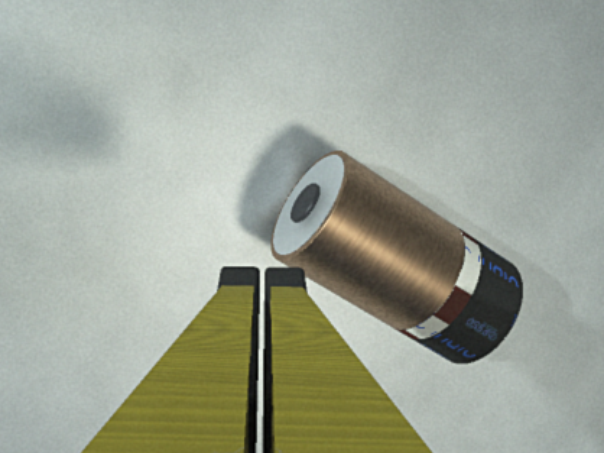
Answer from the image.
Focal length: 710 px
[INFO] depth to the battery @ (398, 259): 17.8 centimetres
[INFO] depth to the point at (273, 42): 19.1 centimetres
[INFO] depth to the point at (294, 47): 19.3 centimetres
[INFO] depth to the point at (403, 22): 20.1 centimetres
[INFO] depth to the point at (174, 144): 18.8 centimetres
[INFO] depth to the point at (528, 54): 21.6 centimetres
